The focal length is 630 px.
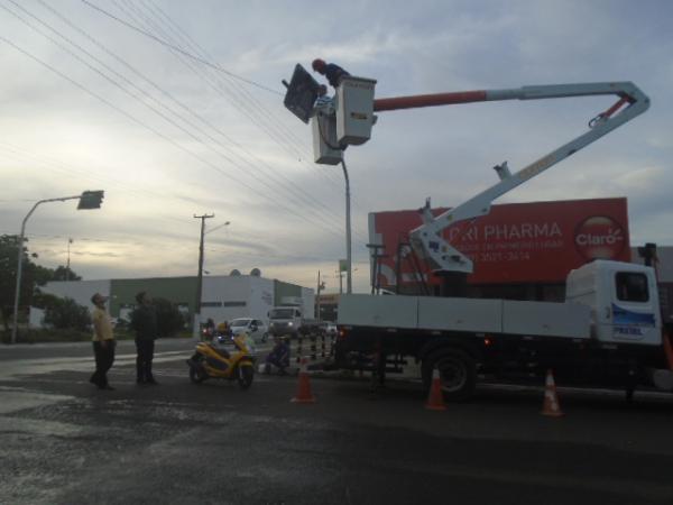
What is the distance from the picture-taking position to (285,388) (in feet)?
40.8

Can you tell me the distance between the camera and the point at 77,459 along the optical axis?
629 cm

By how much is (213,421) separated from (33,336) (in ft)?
102

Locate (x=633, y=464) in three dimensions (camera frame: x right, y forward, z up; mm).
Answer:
(3162, 6707, -2253)

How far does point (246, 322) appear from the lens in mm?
37594

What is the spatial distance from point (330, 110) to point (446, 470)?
807 cm

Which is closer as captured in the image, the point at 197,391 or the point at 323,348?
the point at 197,391

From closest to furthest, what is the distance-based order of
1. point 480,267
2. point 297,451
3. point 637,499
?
point 637,499, point 297,451, point 480,267

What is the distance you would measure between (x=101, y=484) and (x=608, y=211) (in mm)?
21118

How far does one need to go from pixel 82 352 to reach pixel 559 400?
17453 millimetres

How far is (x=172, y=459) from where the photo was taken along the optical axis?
250 inches

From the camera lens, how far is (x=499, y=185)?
13.5 metres

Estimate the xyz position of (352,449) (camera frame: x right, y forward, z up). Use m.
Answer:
(0.18, 6.98, -2.18)

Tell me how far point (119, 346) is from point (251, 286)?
1463 inches

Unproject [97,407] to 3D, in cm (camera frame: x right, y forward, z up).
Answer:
(-354, 930, -230)

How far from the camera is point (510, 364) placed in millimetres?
11258

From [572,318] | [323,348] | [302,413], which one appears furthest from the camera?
[323,348]

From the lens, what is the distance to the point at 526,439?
7.86 meters

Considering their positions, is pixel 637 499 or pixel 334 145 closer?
pixel 637 499

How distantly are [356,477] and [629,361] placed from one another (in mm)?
6997

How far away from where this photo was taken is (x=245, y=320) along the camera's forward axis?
38.2 metres

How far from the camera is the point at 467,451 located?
707cm

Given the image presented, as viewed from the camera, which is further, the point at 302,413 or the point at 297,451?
the point at 302,413
